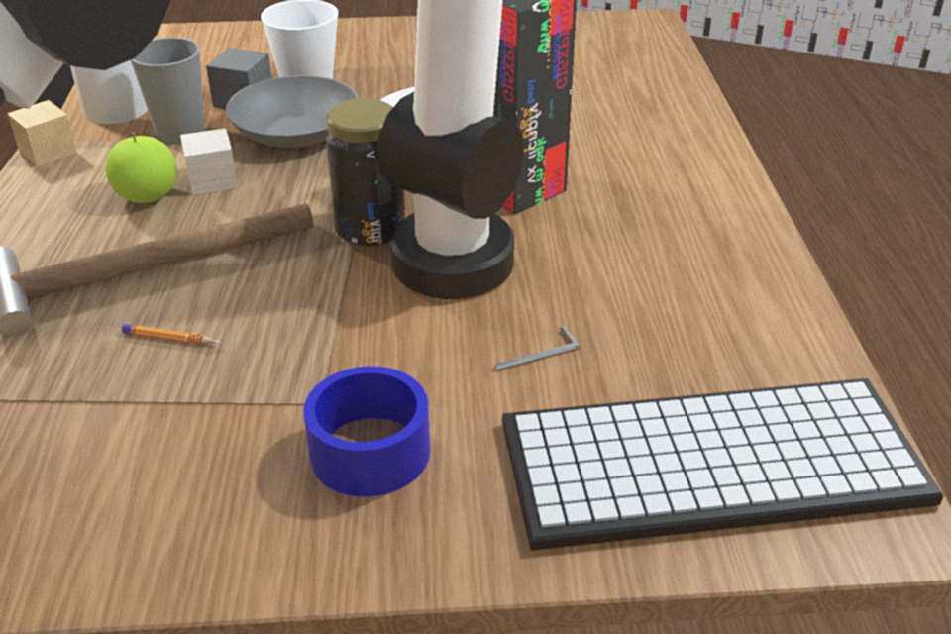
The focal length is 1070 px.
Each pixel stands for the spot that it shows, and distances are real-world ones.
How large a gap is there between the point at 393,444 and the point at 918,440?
1575 mm

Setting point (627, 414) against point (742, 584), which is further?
point (627, 414)

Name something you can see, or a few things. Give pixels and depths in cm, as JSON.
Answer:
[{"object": "hammer", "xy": [133, 261], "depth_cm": 99.1}, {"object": "jar", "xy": [360, 173], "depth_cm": 98.5}]

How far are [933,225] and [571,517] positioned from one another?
2198 mm

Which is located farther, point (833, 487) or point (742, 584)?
point (833, 487)

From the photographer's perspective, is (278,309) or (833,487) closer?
(833,487)

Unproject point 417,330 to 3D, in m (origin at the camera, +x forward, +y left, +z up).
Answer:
(0.939, 0.051, -0.012)

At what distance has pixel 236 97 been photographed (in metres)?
1.222

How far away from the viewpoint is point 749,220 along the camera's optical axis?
107.7 centimetres

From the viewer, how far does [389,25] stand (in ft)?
4.840

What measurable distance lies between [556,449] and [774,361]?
0.228 m

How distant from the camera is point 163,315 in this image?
3.134ft

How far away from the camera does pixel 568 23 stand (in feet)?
3.291

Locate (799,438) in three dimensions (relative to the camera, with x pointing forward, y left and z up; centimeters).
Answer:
(80.7, -24.6, -9.2)

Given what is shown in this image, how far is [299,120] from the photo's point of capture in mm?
1241

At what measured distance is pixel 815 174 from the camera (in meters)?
2.828

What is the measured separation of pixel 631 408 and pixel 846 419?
165 mm

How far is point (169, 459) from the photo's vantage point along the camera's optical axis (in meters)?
0.815
